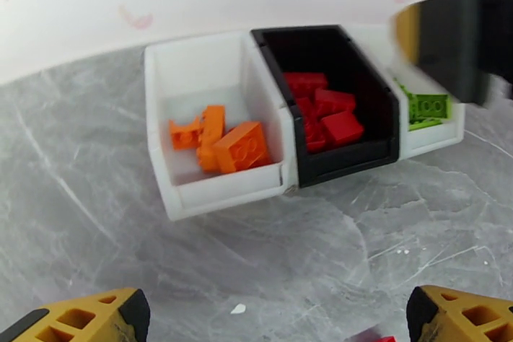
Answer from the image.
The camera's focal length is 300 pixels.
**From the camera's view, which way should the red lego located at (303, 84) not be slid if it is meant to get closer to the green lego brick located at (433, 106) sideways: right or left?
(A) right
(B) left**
B

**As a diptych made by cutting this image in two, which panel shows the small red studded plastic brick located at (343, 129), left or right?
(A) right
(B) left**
A

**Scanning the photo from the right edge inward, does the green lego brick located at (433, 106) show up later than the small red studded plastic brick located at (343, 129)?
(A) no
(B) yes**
A

